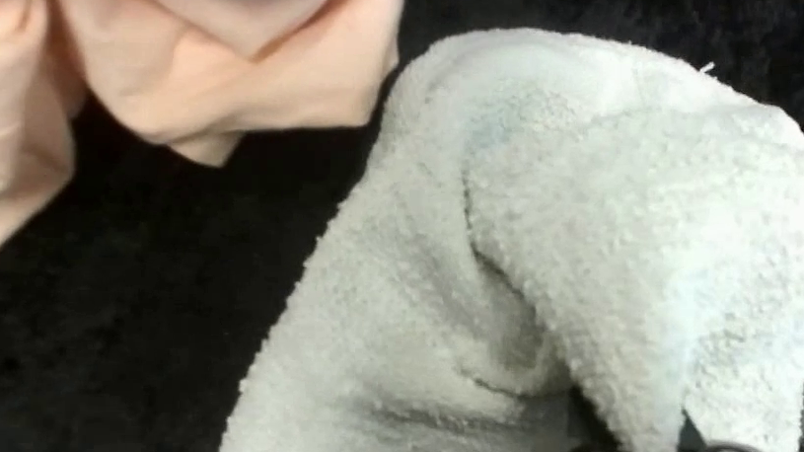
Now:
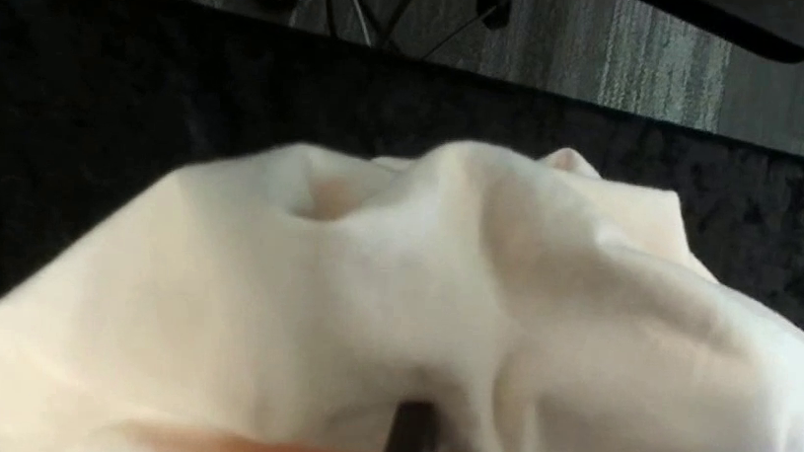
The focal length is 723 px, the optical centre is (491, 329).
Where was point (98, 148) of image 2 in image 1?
out of view
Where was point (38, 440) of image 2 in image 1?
out of view
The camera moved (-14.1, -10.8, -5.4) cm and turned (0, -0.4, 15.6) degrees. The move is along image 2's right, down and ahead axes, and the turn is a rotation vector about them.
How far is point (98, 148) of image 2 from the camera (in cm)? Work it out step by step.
Match in image 1: out of view, so can't triangulate
Depth by eye ≈ 20.4 cm
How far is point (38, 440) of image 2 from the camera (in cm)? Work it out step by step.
Match in image 1: out of view, so can't triangulate
Depth by eye ≈ 16.0 cm
